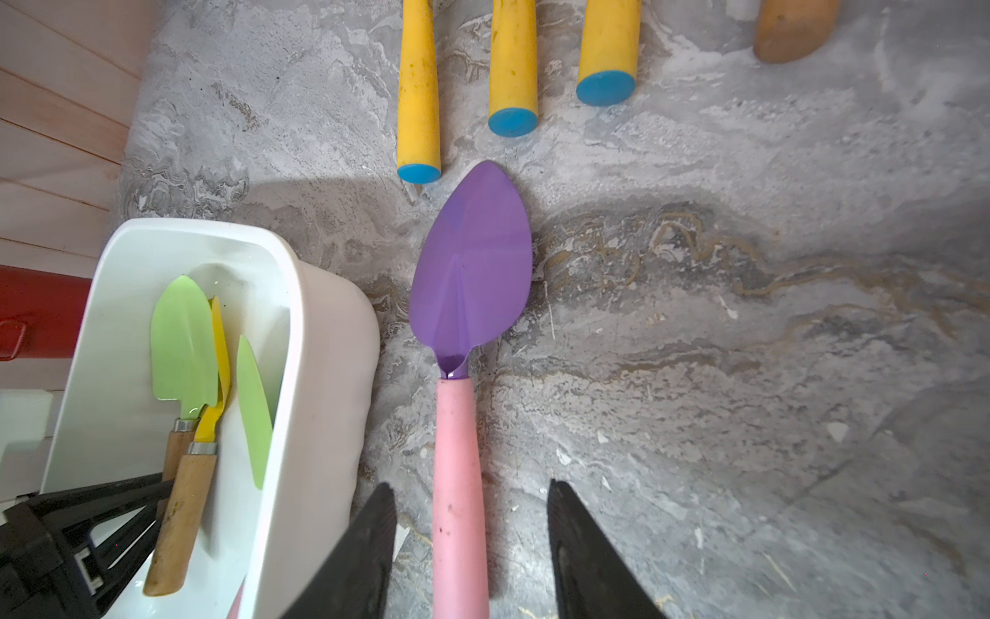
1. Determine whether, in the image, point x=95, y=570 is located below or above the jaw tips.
below
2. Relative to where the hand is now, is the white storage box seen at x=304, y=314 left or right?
left
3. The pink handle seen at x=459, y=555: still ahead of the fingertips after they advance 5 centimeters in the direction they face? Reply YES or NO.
NO
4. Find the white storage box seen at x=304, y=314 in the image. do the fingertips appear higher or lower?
lower
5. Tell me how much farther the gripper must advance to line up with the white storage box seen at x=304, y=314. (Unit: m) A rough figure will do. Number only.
0.06
